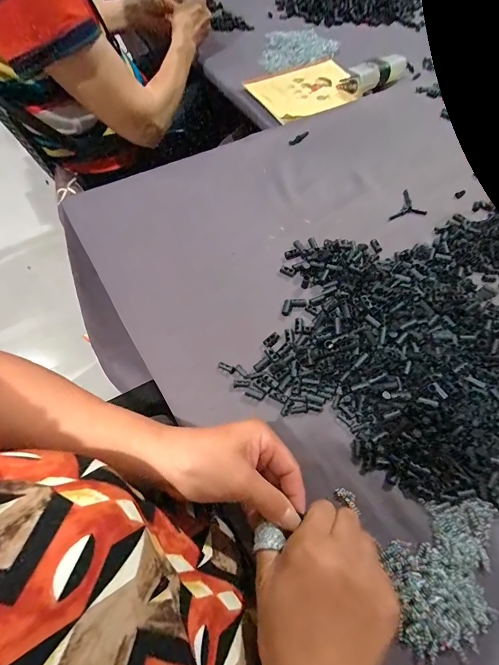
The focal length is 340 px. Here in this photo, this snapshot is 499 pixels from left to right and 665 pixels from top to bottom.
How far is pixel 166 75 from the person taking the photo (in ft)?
1.964

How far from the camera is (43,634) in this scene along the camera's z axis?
0.144 metres

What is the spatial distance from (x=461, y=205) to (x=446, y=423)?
36.1 cm

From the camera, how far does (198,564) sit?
234 millimetres

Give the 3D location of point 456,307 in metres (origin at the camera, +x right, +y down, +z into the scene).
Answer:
(0.244, -0.030, 0.399)

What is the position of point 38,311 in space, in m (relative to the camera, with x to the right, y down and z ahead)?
(-0.757, -0.074, 1.215)

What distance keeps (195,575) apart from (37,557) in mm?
112

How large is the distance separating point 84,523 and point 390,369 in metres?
0.296

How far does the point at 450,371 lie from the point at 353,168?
1.162 feet

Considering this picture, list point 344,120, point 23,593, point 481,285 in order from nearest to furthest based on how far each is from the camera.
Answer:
1. point 23,593
2. point 481,285
3. point 344,120

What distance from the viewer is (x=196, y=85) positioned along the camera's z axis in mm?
725

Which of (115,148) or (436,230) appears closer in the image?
(436,230)

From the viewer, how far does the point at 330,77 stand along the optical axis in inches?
26.85

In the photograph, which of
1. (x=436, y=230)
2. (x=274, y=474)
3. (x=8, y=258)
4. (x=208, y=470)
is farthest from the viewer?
(x=8, y=258)

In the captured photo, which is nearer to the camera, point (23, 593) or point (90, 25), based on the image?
point (23, 593)

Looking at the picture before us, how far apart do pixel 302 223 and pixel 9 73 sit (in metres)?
0.466

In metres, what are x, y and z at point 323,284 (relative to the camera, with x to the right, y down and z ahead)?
(0.092, -0.059, 0.421)

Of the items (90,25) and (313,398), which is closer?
(313,398)

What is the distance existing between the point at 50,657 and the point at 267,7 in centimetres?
118.2

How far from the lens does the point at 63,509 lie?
6.84 inches

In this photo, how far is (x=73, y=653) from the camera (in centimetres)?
14.6

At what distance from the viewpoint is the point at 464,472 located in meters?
0.323

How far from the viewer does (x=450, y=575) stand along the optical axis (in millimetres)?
287
